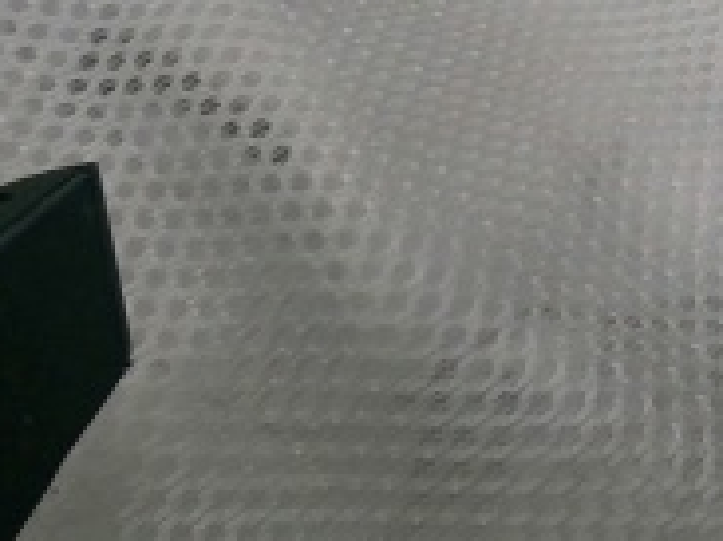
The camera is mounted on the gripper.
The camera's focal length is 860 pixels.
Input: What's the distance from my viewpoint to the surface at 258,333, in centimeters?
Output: 13.1
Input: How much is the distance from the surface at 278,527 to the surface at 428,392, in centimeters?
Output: 2.8
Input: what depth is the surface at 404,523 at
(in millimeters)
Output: 125
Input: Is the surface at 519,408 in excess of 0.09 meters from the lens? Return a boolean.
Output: True
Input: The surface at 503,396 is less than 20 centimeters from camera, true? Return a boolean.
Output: True
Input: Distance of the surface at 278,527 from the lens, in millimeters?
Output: 125
